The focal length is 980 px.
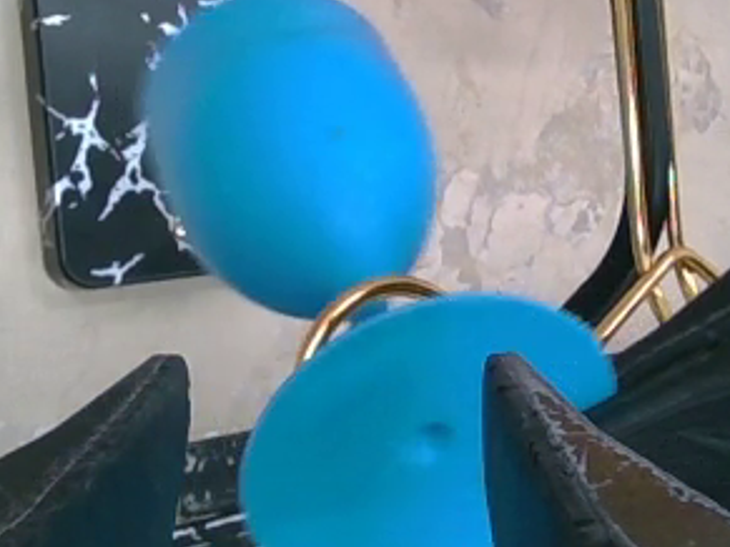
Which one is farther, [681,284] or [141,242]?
[141,242]

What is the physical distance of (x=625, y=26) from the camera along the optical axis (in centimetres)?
27.5

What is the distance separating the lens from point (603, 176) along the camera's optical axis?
70.7cm

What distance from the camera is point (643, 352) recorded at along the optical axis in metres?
0.20

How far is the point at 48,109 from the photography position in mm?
427

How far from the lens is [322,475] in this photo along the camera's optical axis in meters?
0.18

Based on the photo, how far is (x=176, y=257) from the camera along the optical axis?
0.47m

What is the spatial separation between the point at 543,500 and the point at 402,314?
3.11 inches

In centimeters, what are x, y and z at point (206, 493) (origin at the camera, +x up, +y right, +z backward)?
(-10.8, -7.8, -49.4)

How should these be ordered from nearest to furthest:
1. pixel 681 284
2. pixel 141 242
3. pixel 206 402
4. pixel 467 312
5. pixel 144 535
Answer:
pixel 144 535, pixel 467 312, pixel 681 284, pixel 141 242, pixel 206 402

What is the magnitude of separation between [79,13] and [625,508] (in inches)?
15.89

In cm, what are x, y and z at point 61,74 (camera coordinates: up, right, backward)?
(8.9, -13.5, -43.0)

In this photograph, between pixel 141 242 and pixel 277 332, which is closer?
pixel 141 242

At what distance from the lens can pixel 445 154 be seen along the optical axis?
606 millimetres

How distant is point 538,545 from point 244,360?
0.42 metres

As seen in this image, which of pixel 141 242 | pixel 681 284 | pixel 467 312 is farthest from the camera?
pixel 141 242

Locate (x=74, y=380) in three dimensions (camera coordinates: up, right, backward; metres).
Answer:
(-0.048, -0.132, -0.450)

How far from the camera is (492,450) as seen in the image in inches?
5.12

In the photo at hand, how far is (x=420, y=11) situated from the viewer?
1.956 ft

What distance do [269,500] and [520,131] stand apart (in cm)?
50.2

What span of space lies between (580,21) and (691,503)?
2.151 ft

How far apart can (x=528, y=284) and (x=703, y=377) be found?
1.543 feet
